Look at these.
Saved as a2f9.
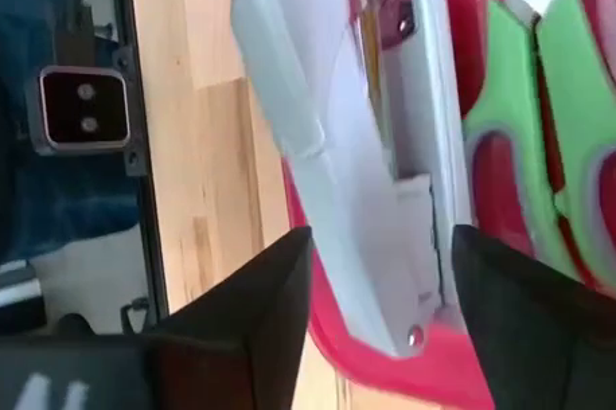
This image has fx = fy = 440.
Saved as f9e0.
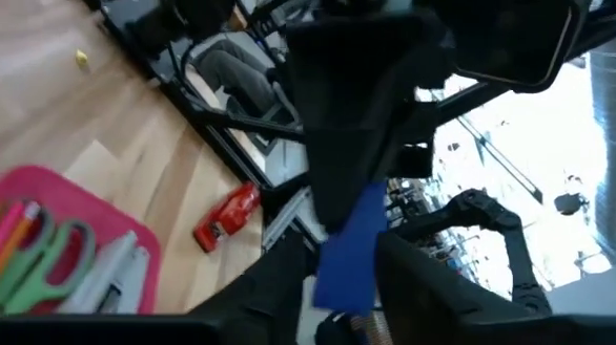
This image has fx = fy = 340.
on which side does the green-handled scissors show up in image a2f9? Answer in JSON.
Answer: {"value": "right"}
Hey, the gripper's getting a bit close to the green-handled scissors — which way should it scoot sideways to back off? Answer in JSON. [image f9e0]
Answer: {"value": "right"}
